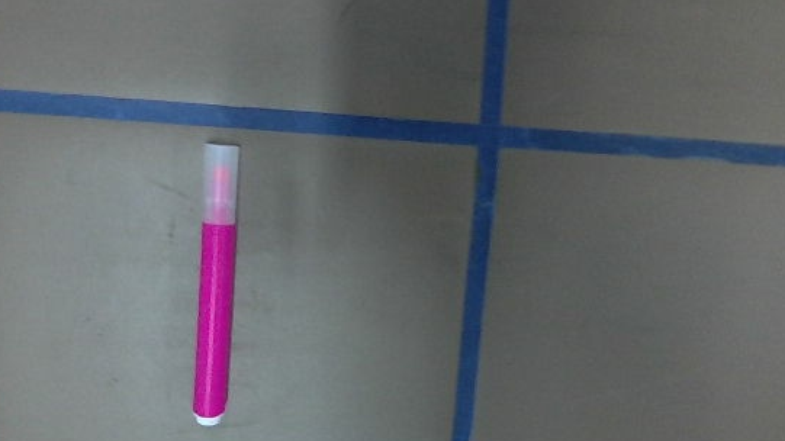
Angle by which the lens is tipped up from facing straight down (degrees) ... 12
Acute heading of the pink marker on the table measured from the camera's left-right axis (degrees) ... 84
